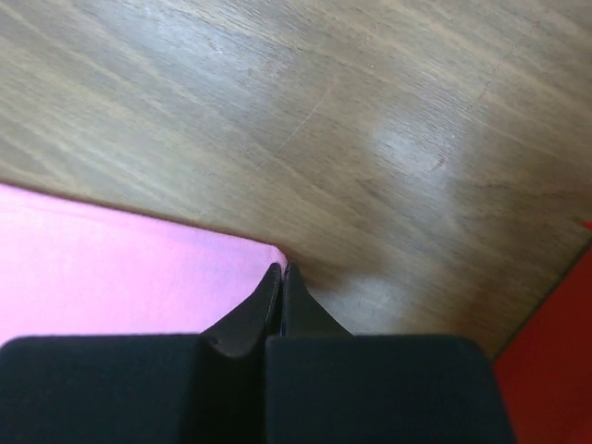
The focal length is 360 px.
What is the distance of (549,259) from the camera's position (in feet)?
0.48

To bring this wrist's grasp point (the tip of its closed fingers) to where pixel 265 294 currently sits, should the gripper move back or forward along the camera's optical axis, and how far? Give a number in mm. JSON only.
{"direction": "back", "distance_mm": 40}

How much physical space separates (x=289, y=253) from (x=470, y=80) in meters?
0.10

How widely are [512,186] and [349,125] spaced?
6.7 cm

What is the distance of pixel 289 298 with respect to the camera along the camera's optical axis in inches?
4.13

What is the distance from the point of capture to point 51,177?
0.16 m

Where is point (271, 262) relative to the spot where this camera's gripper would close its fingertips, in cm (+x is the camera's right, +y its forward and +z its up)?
(-0.6, 0.8, 0.3)

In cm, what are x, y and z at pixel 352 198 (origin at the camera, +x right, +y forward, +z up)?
(2.2, 14.6, 1.0)

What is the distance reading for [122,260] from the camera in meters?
0.16

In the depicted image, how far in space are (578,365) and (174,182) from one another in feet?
0.52

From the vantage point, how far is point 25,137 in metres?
0.15

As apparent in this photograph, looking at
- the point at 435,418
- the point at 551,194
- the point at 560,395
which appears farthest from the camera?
the point at 551,194

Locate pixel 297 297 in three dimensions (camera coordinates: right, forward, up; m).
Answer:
(0.000, 0.106, -0.021)

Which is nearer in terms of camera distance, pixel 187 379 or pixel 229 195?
pixel 187 379

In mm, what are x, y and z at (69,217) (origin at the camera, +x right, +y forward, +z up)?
(-103, 161, 3)

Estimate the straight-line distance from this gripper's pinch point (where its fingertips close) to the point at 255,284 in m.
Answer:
0.02

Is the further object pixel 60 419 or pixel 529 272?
pixel 529 272

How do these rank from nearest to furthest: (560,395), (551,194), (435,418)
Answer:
(435,418), (560,395), (551,194)

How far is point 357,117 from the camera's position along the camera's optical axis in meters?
0.14

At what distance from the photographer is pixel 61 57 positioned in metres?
0.14

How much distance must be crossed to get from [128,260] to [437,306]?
5.48 inches

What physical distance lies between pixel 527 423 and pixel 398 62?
0.13 m

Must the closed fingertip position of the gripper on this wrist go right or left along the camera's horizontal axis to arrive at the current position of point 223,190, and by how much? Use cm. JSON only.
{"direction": "left", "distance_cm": 2.5}

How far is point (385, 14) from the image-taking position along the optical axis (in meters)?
0.13

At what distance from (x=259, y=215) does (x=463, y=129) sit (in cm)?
8.6

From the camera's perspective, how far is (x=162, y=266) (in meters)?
0.16

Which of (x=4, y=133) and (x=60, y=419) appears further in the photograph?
(x=4, y=133)
